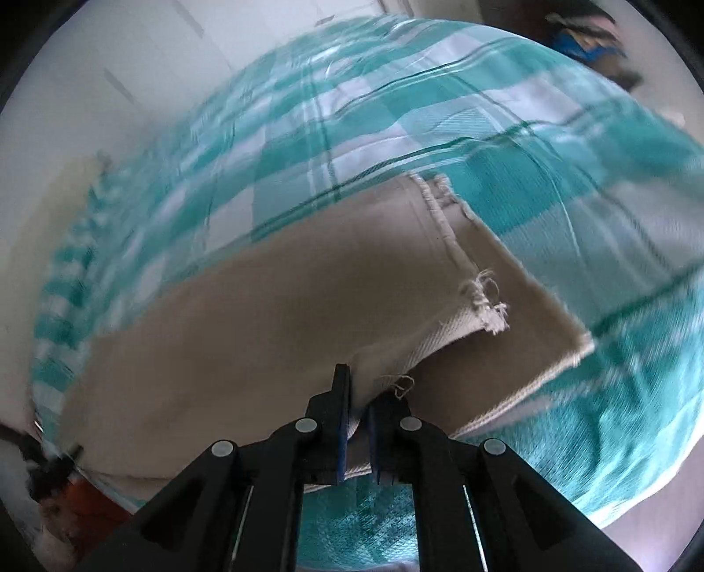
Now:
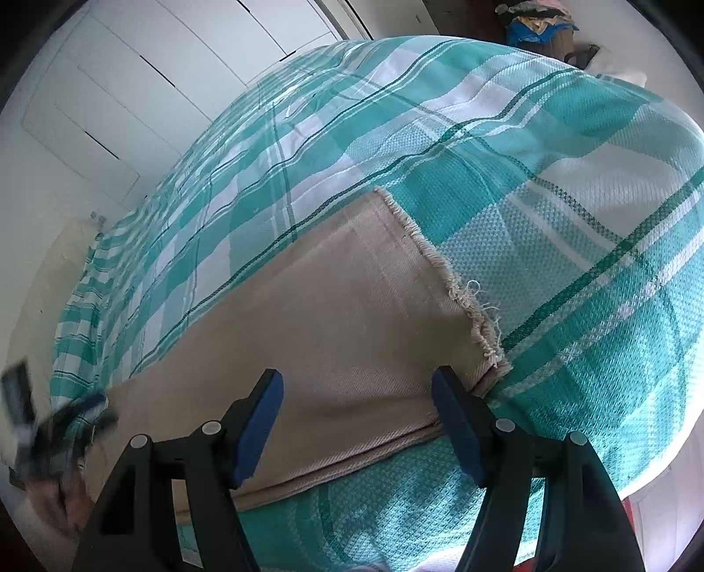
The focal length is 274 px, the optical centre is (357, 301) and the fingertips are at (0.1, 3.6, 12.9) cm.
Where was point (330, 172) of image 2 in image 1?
[380, 136]
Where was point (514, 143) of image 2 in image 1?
[579, 154]
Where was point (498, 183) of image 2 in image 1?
[567, 185]
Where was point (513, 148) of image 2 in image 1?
[578, 159]
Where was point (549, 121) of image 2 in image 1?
[612, 143]
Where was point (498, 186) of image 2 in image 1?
[567, 189]
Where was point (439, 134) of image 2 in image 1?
[503, 126]
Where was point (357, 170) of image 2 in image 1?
[412, 140]
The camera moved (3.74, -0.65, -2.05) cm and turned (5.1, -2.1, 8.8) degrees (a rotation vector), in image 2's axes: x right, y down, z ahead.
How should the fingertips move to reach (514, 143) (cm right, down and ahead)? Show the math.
In image 1: (579, 154)
Lens distortion: too large to triangulate
Depth ≈ 16.0 cm
Right of the camera ≈ 12.3 cm
Down from the camera ≈ -12.3 cm
Offset = (right, down, depth) − fingertips = (12.3, -12.3, 16.0) − (0.1, 3.6, 12.9) = (12.2, -15.9, 3.1) cm
Between the fingers? no
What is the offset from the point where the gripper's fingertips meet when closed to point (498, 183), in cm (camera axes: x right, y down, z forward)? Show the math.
In image 1: (567, 185)
Lens distortion: too large to triangulate
Depth ≈ 15.2 cm
Right of the camera ≈ 9.4 cm
Down from the camera ≈ -7.9 cm
Offset = (right, down, depth) − fingertips = (9.4, -7.9, 15.2) − (0.1, 3.6, 12.9) = (9.3, -11.5, 2.3) cm
Between the fingers? no
